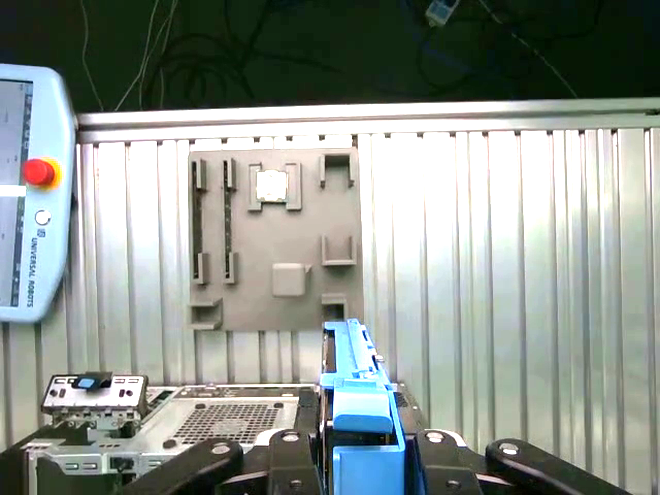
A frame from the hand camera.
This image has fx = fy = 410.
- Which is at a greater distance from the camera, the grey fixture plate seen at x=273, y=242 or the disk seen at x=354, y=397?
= grey fixture plate
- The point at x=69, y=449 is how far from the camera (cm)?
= 33.4
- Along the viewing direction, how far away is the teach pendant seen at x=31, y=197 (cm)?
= 45.8
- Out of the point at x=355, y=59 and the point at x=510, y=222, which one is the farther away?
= point at x=355, y=59
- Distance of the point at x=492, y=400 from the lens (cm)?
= 49.3
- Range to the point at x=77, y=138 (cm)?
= 49.2
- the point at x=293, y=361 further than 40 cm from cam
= Yep
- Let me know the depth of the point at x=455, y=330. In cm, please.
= 49.3
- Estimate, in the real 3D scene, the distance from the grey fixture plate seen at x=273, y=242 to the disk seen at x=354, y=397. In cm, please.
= 36.7
